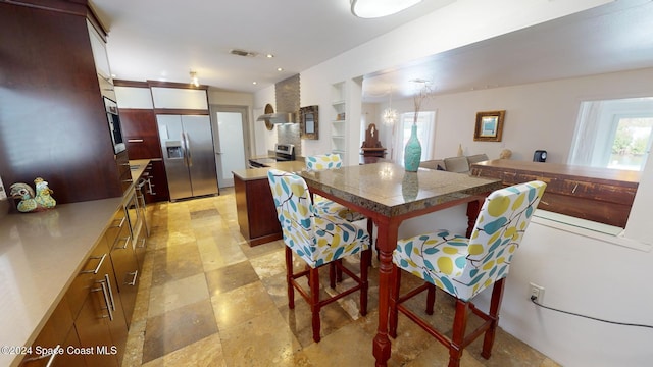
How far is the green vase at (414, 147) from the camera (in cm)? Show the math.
Edges: (415, 122), (410, 172)
Physical size ≈ 36.4 cm
Size in the image = √((415 - 410)² + (172 - 122)²) = 50 px
Focal length ≈ 230 px
Distance from the camera = focal length × physical size / size in the image = 230 × 36.4 / 50 = 167.4 cm
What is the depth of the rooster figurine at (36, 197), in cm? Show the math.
Edges: (13, 199), (52, 189)
Physical size ≈ 26.9 cm
Size in the image = √((52 - 13)² + (199 - 189)²) = 40 px
Distance from the camera = focal length × physical size / size in the image = 230 × 26.9 / 40 = 154.7 cm
